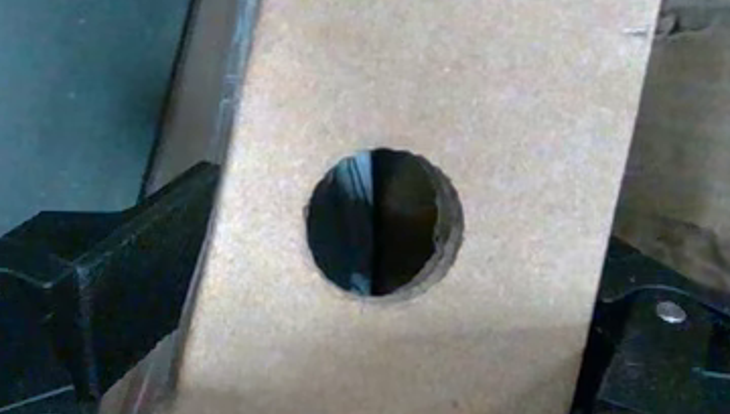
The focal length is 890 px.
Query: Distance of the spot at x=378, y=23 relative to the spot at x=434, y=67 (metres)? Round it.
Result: roughly 0.01 metres
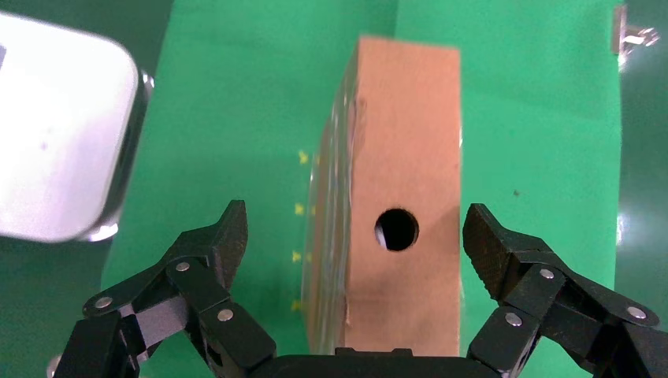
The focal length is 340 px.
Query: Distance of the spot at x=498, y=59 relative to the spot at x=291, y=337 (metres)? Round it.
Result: roughly 0.42 metres
